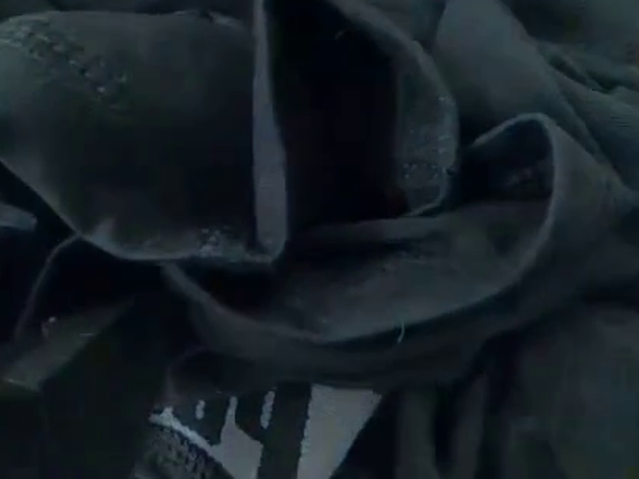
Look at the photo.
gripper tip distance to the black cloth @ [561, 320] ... 44 mm
